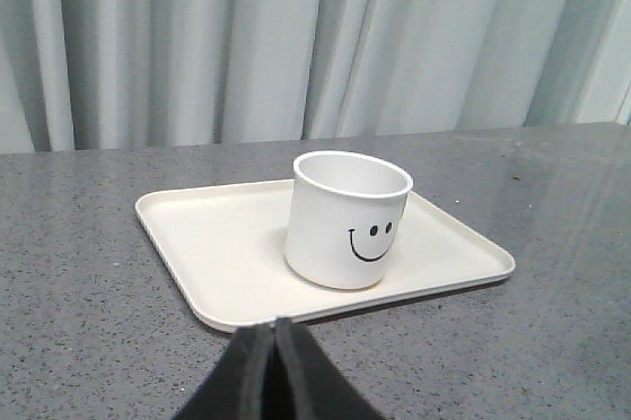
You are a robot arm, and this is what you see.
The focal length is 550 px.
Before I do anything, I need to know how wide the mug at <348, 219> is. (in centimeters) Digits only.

8

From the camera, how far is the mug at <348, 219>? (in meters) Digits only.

0.40

